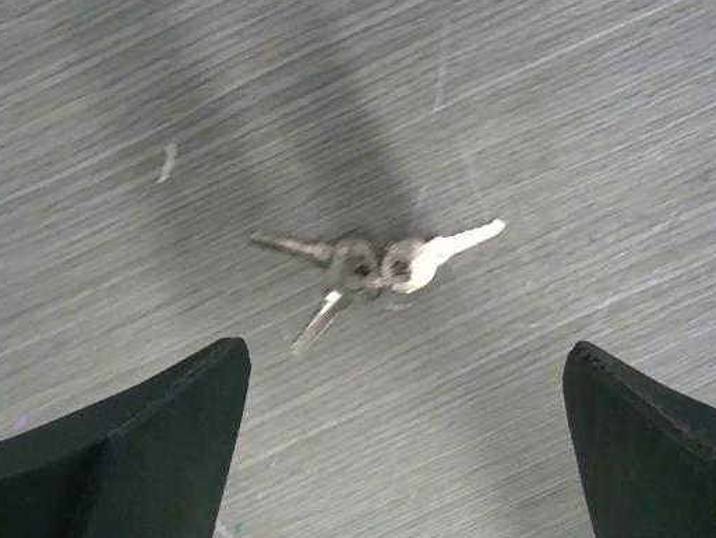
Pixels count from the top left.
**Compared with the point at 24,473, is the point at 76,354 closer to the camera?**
No

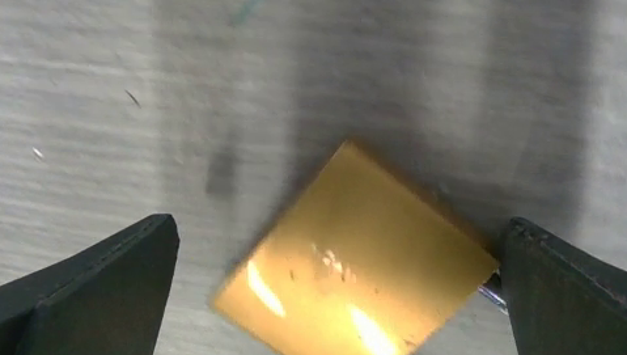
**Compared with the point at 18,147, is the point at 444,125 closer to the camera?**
Yes

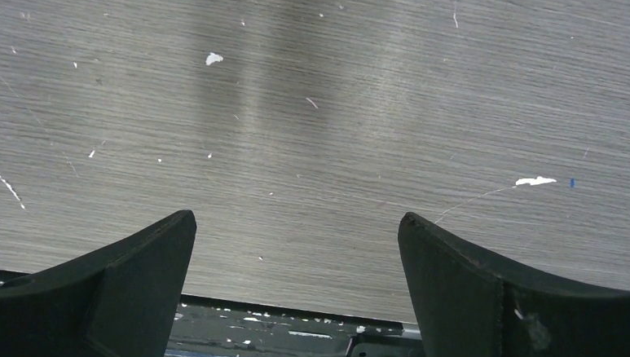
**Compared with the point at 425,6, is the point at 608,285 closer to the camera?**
No

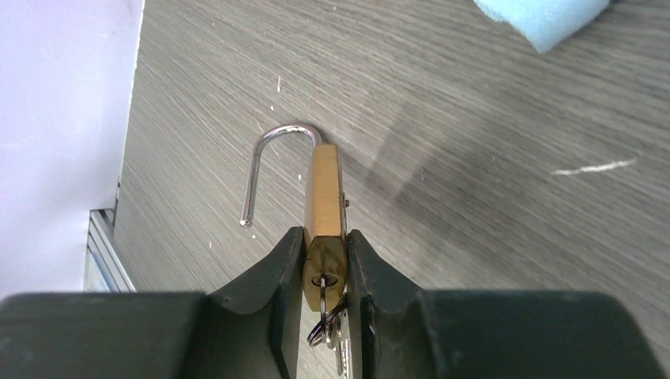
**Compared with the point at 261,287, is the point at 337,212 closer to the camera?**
No

